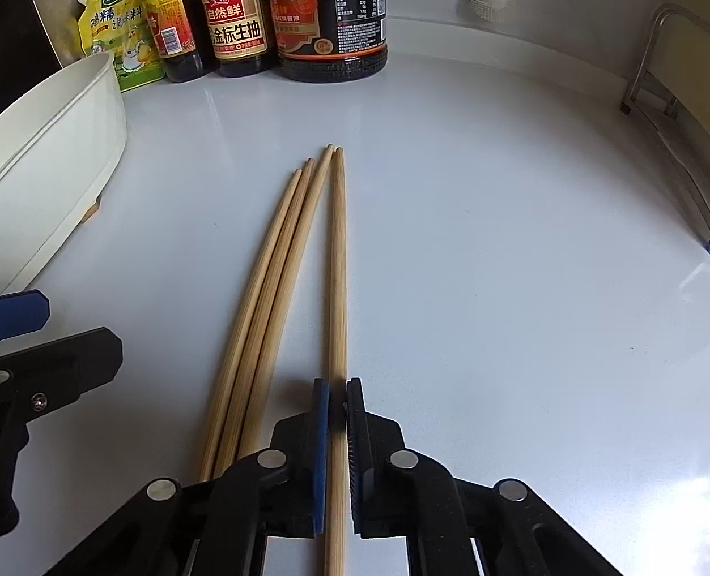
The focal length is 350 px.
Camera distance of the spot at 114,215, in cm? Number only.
18.6

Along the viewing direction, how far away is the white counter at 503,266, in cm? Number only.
15.9

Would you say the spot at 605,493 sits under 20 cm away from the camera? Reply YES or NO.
YES

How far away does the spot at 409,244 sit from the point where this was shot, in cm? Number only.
16.6

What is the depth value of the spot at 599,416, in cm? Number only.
11.8

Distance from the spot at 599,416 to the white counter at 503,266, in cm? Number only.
8.5

